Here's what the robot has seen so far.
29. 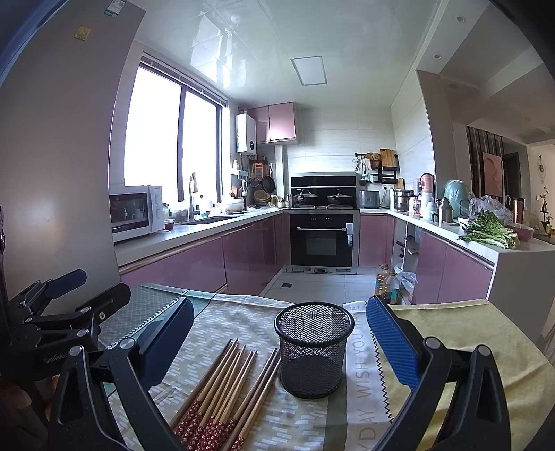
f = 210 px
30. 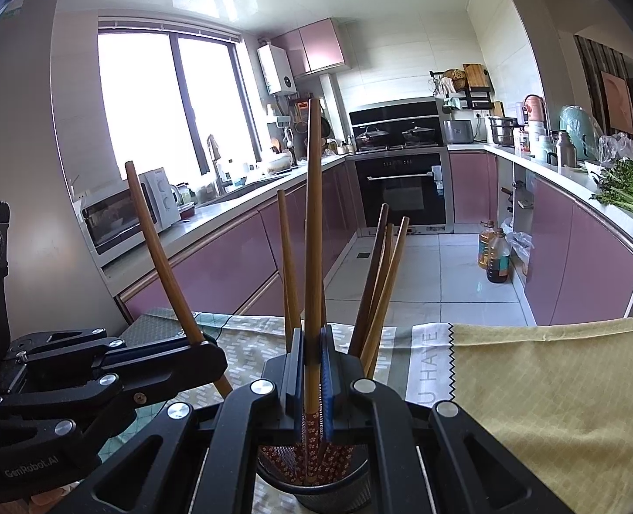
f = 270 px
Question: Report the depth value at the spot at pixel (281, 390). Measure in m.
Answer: 0.08 meters

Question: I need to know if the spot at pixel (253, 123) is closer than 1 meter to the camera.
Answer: No

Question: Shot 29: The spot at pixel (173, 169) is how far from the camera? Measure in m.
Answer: 1.71 meters

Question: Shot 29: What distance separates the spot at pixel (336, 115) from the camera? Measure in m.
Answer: 2.64 meters

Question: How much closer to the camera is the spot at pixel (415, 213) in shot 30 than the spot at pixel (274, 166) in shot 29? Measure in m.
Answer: 0.67 meters

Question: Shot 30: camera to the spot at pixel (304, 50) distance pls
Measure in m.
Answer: 2.12 meters

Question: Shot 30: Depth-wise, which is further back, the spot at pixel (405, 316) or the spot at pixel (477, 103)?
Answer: The spot at pixel (477, 103)

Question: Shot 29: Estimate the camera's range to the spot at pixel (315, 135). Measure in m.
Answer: 2.78 meters

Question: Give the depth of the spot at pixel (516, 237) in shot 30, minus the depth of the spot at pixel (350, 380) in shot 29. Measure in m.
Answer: 1.06 meters

